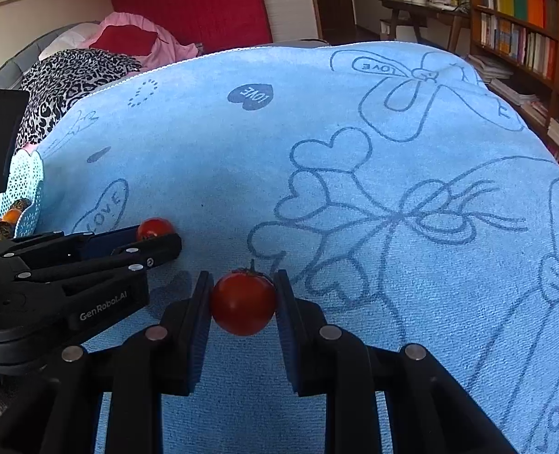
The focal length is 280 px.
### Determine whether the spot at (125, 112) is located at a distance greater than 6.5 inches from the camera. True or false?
true

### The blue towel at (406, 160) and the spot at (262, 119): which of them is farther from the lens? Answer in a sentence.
As for the blue towel at (406, 160) and the spot at (262, 119), the farther away is the spot at (262, 119).

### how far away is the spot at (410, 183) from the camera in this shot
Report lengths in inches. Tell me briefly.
The camera depth at the spot at (410, 183) is 8.1 inches.

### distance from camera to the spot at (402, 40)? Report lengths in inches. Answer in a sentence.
The z-distance from the camera to the spot at (402, 40) is 89.9 inches.

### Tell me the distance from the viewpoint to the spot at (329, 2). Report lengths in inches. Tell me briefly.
The spot at (329, 2) sits 140.4 inches from the camera.

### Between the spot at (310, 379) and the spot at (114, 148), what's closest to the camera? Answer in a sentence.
In this photo, of the spot at (310, 379) and the spot at (114, 148), the one closer to the camera is the spot at (310, 379).

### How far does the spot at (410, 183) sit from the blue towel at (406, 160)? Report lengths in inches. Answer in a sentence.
Between the blue towel at (406, 160) and the spot at (410, 183), the distance is 1.2 inches.

